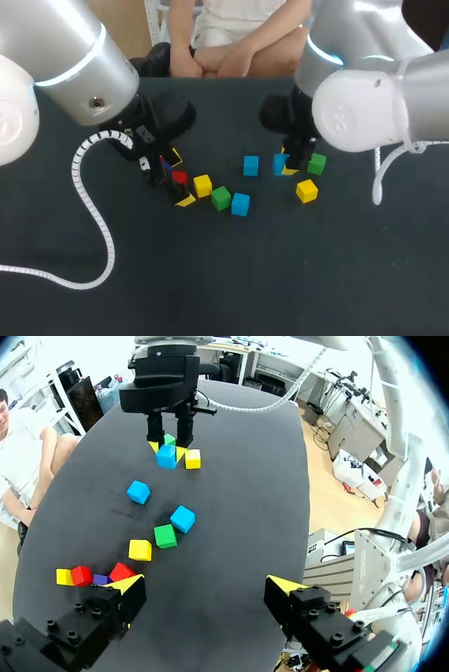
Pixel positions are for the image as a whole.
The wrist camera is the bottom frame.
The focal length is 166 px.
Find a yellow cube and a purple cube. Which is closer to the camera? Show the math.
Yellow cube: pixel (138, 550), depth ≈ 24.4 cm
Purple cube: pixel (101, 579), depth ≈ 22.0 cm
Comparison: 22.0 < 24.4
Closer to the camera: purple cube
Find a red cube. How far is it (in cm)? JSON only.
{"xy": [120, 571], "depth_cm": 22.9}
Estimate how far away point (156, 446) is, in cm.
25.5
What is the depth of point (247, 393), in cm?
50.7
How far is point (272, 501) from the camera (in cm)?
31.9
